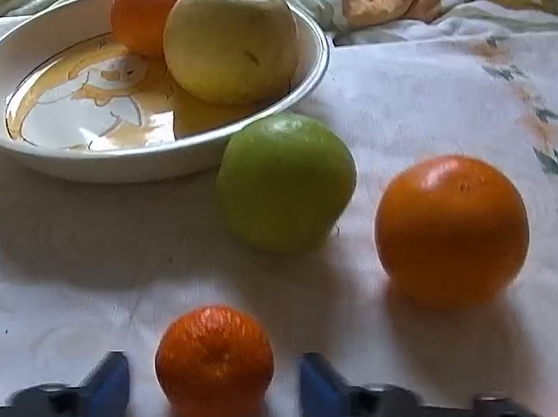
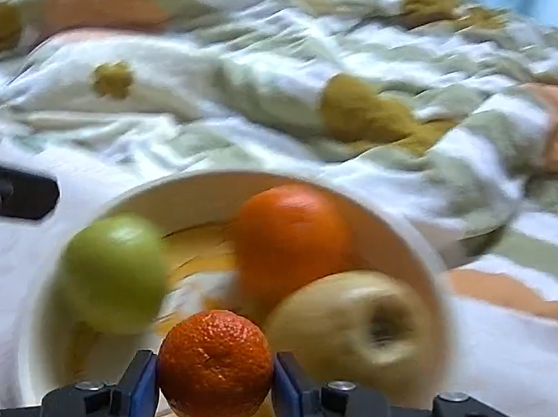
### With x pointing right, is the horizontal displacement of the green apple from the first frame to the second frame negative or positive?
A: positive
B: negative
B

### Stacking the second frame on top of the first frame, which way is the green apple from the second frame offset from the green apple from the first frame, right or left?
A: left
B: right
A

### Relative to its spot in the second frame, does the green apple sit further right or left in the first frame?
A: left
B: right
B

